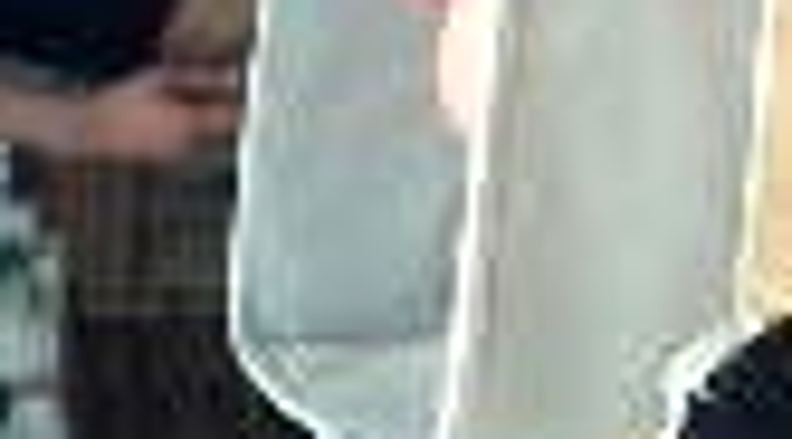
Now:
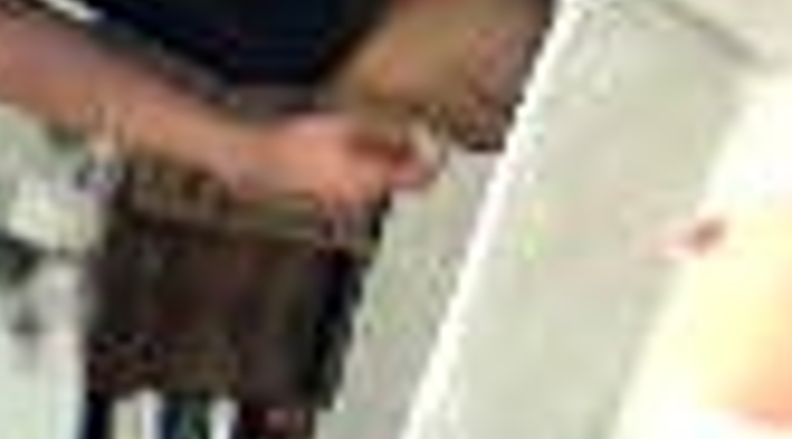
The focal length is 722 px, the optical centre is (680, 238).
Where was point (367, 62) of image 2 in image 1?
[181, 30]
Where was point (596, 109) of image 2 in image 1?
out of view
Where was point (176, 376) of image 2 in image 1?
out of view
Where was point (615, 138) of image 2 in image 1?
out of view
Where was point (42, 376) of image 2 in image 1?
out of view
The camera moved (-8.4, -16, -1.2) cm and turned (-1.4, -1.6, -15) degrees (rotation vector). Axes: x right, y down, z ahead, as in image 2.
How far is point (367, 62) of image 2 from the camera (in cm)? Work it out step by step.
In image 1: (181, 30)
Lens distortion: too large to triangulate
Depth ≈ 57.2 cm
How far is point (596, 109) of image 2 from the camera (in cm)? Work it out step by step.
In image 1: out of view, so can't triangulate
Depth ≈ 38.7 cm
